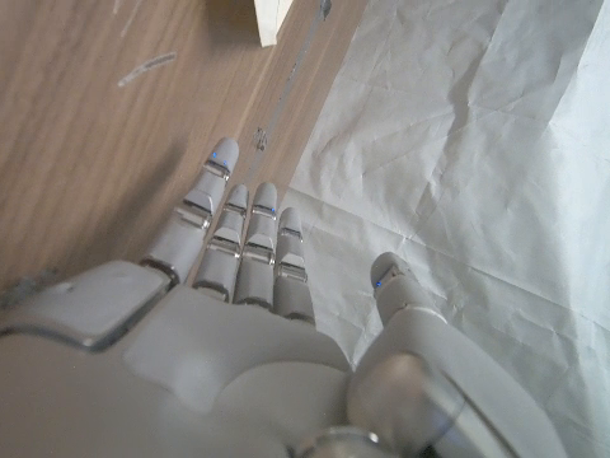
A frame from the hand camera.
[request] Which is closer to the camera if you compare the point at (18, 262) and the point at (508, 42)?
[A] the point at (508, 42)
[B] the point at (18, 262)
[reply] [B] the point at (18, 262)
[request] How far away does the point at (206, 326) sit from the point where this was shot?
[A] 14 millimetres
[B] 63 millimetres
[C] 30 millimetres
[D] 7 millimetres
[reply] [B] 63 millimetres
[request] What is the distance between the camera and the point at (529, 139)?
[A] 909 millimetres
[B] 500 millimetres
[reply] [B] 500 millimetres
[request] I'm checking: the point at (503, 164) further than 300 millimetres from the camera?
[A] Yes
[B] No
[reply] [A] Yes
[request] Depth estimate for the point at (449, 272), please.
[A] 182 millimetres
[B] 865 millimetres
[C] 514 millimetres
[D] 306 millimetres
[reply] [C] 514 millimetres
[request] Is the camera more than 940 millimetres away from the point at (372, 23)?
[A] Yes
[B] No
[reply] [B] No
[request] Tell me how far it is between the point at (449, 272) and the point at (372, 23).
[A] 67 millimetres
[B] 245 millimetres
[C] 470 millimetres
[D] 128 millimetres
[reply] [C] 470 millimetres
